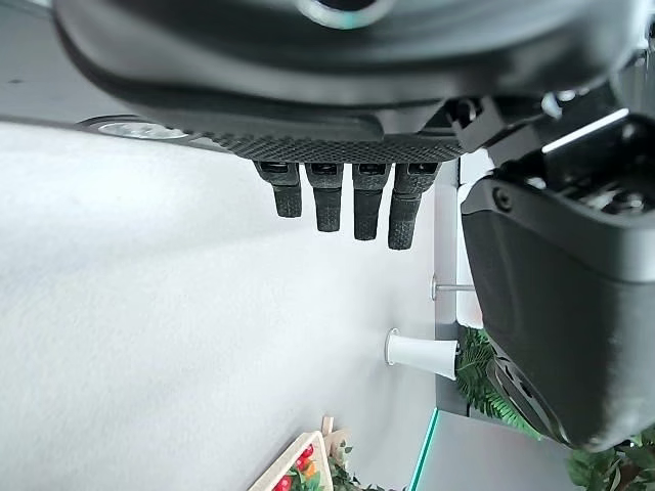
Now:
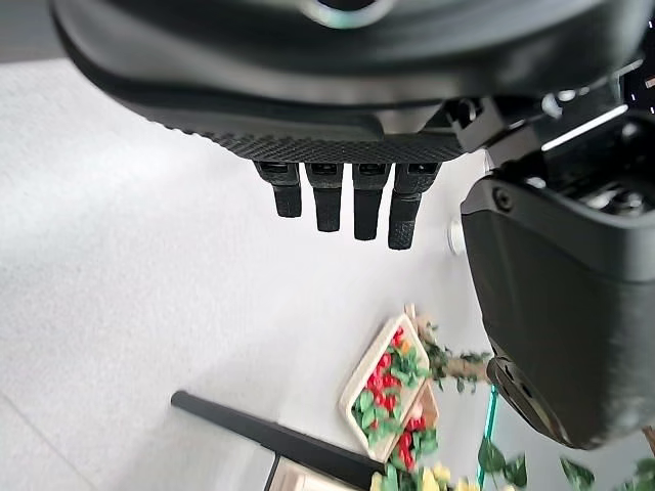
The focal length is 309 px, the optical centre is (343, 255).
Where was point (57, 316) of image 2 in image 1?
out of view
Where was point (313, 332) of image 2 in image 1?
[212, 441]
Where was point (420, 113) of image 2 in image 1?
on the gripper
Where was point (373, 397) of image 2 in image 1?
out of view
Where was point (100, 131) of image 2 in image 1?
[58, 200]
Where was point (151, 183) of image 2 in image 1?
[90, 257]
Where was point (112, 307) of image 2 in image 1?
out of view
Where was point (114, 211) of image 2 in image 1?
[35, 280]
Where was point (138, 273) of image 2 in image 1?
[32, 351]
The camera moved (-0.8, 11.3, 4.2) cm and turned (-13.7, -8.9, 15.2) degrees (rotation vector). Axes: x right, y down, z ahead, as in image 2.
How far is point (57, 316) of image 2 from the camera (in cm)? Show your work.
Same point in image 1: out of view, so can't triangulate
Depth ≈ 48.7 cm
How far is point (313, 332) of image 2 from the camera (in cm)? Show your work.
Same point in image 1: (212, 441)
Lens distortion: small
Corrected for the turn = (212, 441) rotated by (13.7, 8.9, -15.2) degrees = (312, 364)
Disparity in y = 364 - 332 = 32 px
Pixels from centre = 364 - 255 = 109 px
Depth = (focal length * move down - pixels from centre * move ahead) / disparity = (309 * 11.3 - 109 * 4.2) / 32 = (3491.7 - 457.8) / 32 = 3033.9 / 32 = 94.8 cm
